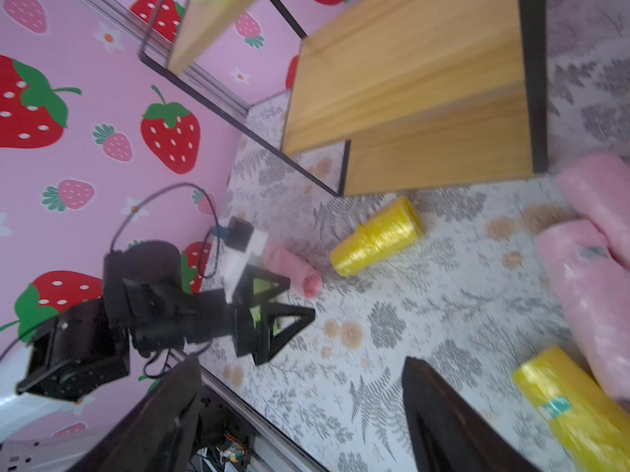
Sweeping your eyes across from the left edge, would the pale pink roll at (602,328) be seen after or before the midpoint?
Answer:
after
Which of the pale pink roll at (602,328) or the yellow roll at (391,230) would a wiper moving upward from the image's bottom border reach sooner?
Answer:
the pale pink roll
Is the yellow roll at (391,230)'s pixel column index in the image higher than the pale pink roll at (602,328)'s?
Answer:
no
